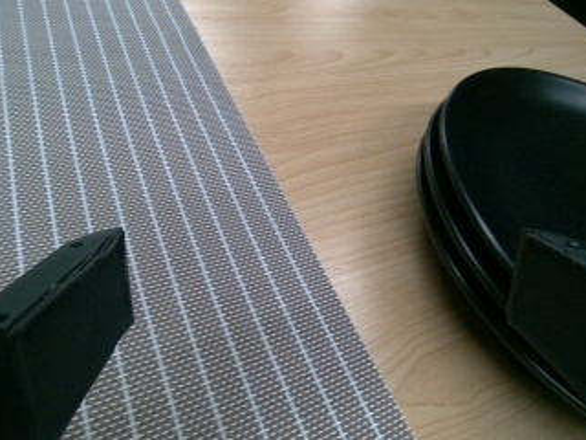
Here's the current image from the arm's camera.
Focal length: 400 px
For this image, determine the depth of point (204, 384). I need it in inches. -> 5.4
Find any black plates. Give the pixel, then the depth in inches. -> (555, 156), 9.1 inches
